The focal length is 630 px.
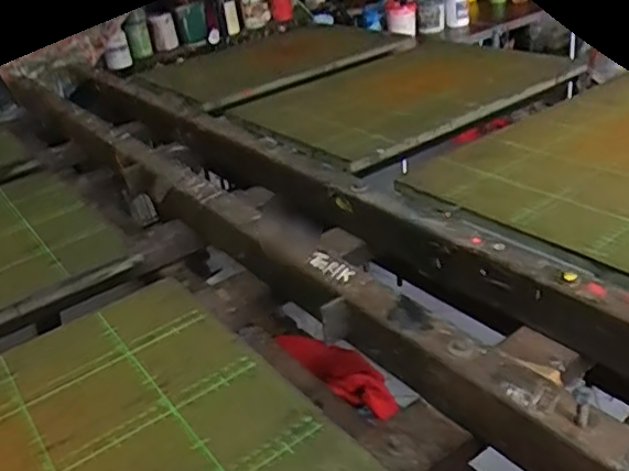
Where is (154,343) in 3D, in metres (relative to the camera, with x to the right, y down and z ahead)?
(-0.158, 0.107, 0.622)

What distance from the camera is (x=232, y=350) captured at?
1.917ft

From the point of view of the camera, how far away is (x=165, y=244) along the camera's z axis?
2.762 ft

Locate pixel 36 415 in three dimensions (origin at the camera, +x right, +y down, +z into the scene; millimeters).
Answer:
(-246, 160, 559)

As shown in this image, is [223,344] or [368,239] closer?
[223,344]

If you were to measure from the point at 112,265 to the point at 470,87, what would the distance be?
776 mm

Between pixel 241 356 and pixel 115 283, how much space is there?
0.287 metres

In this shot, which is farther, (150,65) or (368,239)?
(150,65)

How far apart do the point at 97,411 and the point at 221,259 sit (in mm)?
368

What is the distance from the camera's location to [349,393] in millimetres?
1197

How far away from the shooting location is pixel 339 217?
79.2 cm

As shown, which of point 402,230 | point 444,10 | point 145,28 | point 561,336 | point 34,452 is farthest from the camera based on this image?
point 444,10

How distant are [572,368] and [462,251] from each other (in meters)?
0.144

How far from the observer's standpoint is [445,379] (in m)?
0.496

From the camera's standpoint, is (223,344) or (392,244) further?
(392,244)

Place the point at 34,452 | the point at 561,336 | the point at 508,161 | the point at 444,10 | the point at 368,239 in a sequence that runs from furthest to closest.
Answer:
the point at 444,10, the point at 508,161, the point at 368,239, the point at 561,336, the point at 34,452

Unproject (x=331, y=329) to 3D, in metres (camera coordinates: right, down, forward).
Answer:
(0.015, 0.086, 0.577)

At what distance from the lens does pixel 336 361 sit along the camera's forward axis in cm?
120.2

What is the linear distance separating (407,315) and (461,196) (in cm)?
31.3

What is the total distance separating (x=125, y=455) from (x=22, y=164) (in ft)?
2.660

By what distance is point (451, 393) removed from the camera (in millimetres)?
499

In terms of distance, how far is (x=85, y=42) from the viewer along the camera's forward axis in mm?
1804

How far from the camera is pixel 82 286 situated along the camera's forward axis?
2.472ft
